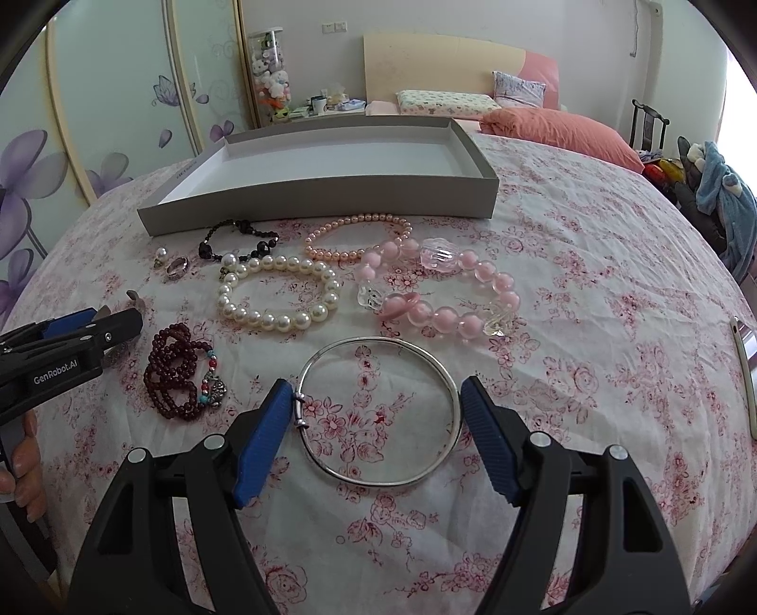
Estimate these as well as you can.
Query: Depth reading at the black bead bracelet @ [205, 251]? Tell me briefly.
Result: 18.8 cm.
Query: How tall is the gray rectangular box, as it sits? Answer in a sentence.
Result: It's 3.6 cm tall.
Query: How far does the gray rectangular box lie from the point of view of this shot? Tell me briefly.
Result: Maybe 27.8 cm.
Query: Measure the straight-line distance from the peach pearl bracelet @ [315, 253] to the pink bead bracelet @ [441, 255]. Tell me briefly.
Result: Around 8.0 cm, point to point.
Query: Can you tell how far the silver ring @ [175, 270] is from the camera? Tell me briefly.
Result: 18.8 cm from the camera.
